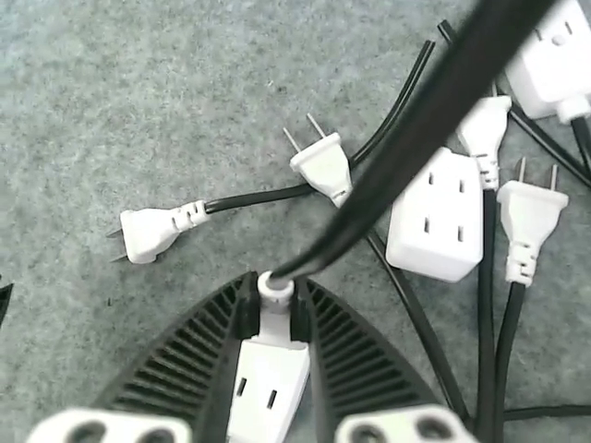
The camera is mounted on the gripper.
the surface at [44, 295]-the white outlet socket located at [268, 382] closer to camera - The white outlet socket located at [268, 382].
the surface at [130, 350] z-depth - 19.1 centimetres.
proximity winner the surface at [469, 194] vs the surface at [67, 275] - The surface at [469, 194].
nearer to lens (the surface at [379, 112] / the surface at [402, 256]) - The surface at [402, 256].
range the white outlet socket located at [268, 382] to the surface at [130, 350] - 7.0 centimetres.
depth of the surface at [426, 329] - 16.4 centimetres.
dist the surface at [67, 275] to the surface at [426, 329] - 16.5 centimetres.
